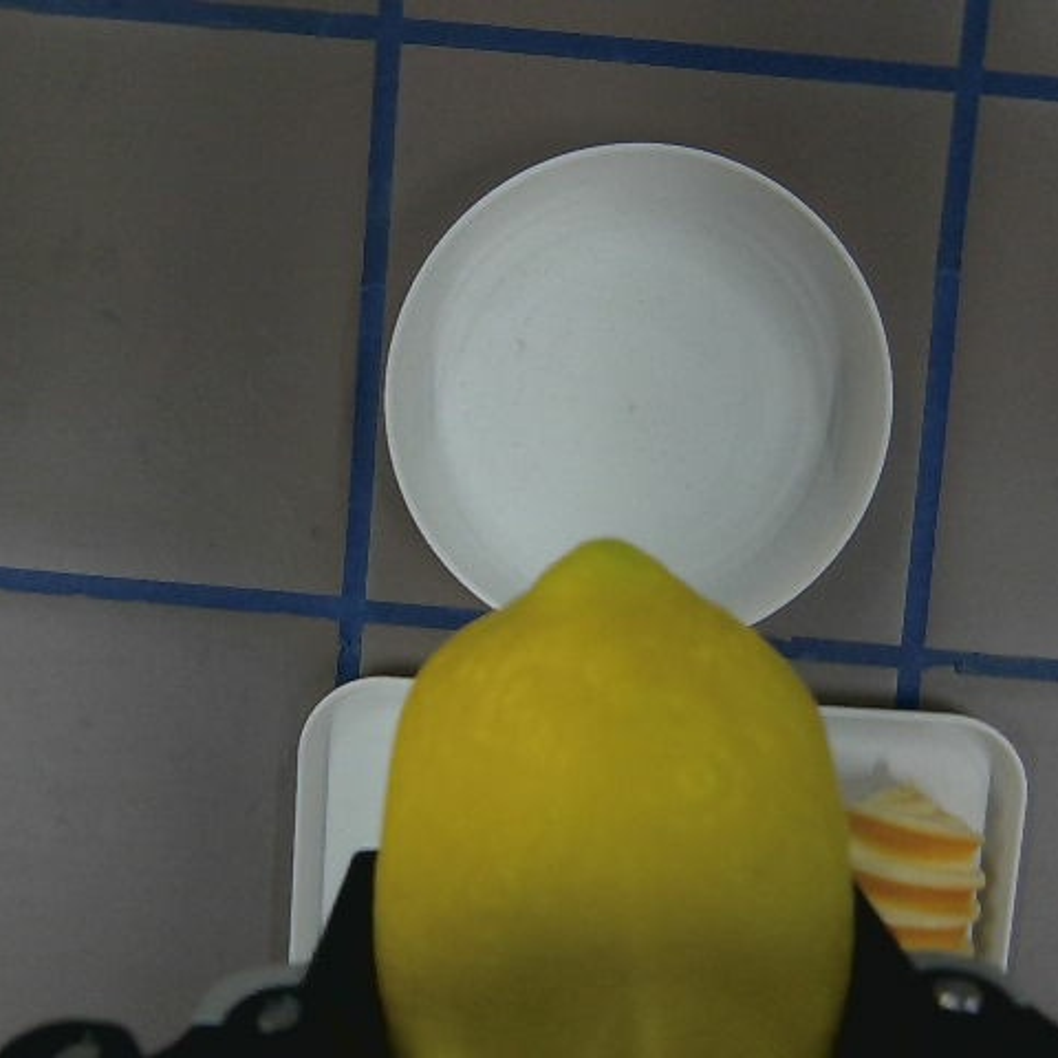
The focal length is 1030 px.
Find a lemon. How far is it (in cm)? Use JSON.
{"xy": [613, 880], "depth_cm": 11.3}
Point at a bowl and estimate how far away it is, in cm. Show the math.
Location: (638, 351)
Endpoints: (386, 364), (888, 394)
Span in pixels = sqrt((888 - 386)^2 + (394 - 364)^2) = 503 px
Actual span ≈ 19.7 cm
Distance from the camera = focal length * actual span / span in pixels = 1030 * 19.7 / 503 = 40.3 cm
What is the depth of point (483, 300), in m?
0.418
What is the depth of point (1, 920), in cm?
45.0
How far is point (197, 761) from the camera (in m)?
0.442
